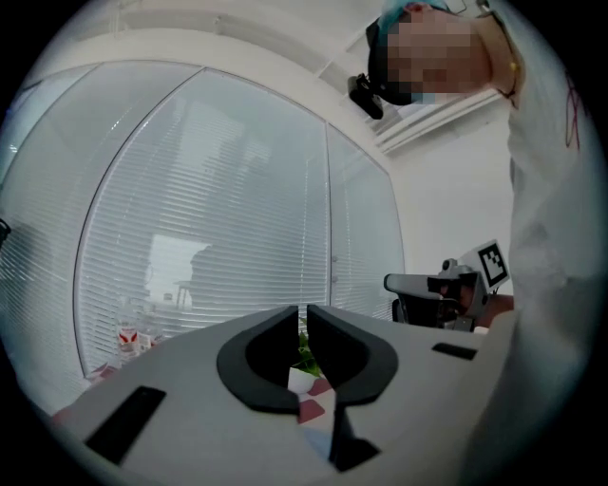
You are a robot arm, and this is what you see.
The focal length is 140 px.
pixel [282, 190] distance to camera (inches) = 26.2
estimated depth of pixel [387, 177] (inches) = 61.0
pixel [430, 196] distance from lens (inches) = 52.3
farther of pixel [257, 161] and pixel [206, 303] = pixel [257, 161]
